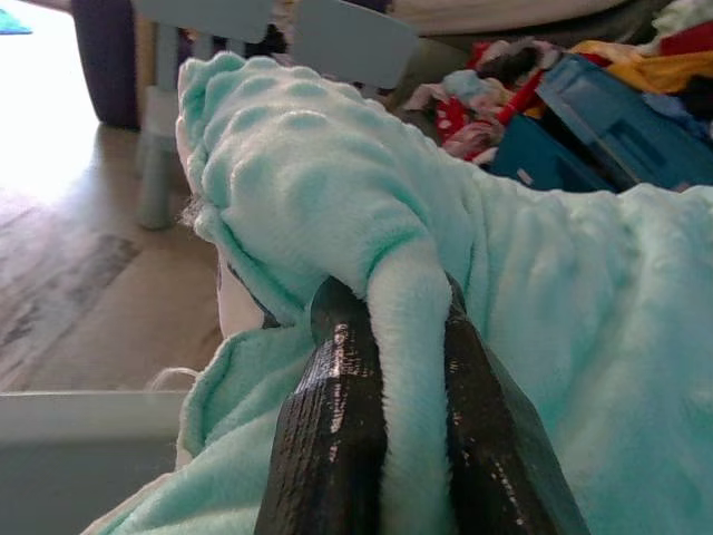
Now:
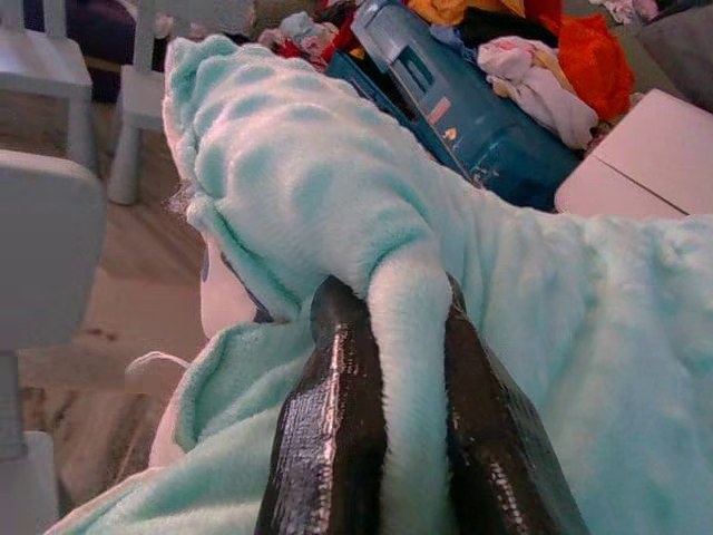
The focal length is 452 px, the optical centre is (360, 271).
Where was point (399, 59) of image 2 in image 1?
[610, 132]
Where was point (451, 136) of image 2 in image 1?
hidden
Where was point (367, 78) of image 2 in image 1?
[561, 147]
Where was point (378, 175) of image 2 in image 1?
moved
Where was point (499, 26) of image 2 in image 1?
out of view
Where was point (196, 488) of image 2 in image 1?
moved
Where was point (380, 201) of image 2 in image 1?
moved
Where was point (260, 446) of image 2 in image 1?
moved
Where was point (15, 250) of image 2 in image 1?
hidden
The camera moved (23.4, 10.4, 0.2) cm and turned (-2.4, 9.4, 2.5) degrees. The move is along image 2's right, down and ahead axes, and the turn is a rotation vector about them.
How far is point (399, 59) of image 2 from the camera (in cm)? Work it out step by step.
In image 1: (610, 132)
Lens distortion: small
Without the rotation = (610, 132) rotated by (2.4, -9.4, -2.5) degrees = (517, 113)
Disparity in x = 517 - 399 = 118 px
Pixels from centre = 517 - 360 = 157 px
Depth = (focal length * move right - pixels from centre * move ahead) / disparity = (452 * 23.4 - 157 * 0.2) / 118 = (10576.8 - 31.4) / 118 = 10545.4 / 118 = 89.4 cm
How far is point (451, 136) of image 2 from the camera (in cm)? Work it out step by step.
In image 1: hidden, so can't triangulate
Depth: about 74.0 cm
